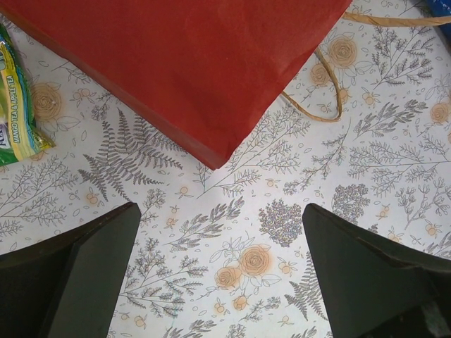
<question>If you read the photo like a line of Hebrew text, does the yellow-green candy packet at [21, 141] come after or before the middle?
a. after
b. before</question>
<answer>a.</answer>
<question>Measuring the yellow-green candy packet at [21, 141]'s sideways offset from the gripper along the camera's right-to-left axis, is it positive or negative?
a. negative
b. positive</question>
<answer>b.</answer>
